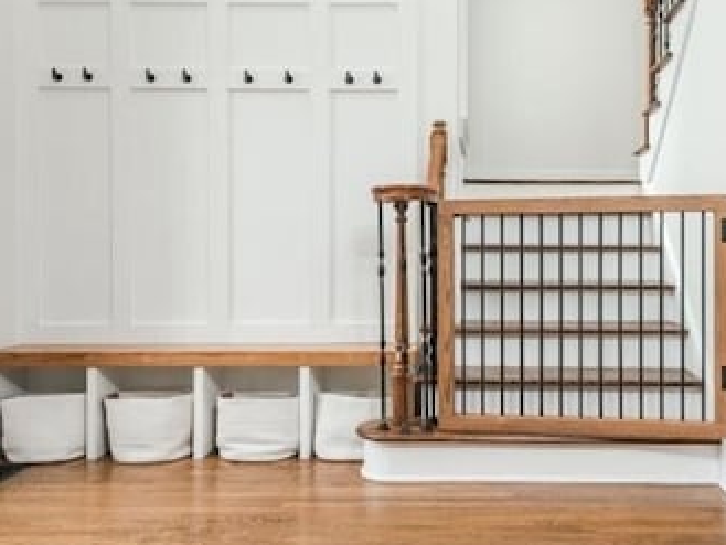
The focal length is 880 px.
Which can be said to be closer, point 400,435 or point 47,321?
point 400,435

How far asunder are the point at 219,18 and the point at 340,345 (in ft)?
5.64

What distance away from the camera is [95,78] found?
4515 mm

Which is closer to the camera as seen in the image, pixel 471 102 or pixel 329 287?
pixel 329 287

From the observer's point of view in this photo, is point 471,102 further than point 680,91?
Yes

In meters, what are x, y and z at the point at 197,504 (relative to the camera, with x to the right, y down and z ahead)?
(-0.61, 0.88, 3.51)

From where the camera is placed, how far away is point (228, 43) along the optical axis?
14.6 feet

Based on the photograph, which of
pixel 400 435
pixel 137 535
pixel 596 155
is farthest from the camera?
pixel 596 155

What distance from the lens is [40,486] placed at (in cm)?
388

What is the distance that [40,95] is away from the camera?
4545mm

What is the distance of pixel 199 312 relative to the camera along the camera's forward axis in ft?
14.9

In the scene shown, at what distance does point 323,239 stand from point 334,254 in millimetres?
95

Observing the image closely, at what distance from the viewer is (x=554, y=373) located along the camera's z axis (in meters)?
3.86

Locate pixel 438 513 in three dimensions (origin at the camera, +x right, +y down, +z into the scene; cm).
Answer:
(28, 88, 326)

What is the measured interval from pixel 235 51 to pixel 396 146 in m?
0.92

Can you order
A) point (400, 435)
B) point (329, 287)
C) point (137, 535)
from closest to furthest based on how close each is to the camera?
point (137, 535) < point (400, 435) < point (329, 287)

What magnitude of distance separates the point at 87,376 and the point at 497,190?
2.67 meters

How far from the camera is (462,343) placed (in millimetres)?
4110

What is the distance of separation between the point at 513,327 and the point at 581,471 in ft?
2.88

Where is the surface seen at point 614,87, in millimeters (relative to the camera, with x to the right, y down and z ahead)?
(1843, -1362, 6229)

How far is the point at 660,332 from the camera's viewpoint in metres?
3.82

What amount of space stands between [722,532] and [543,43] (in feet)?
14.1

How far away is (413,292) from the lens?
4.41 metres
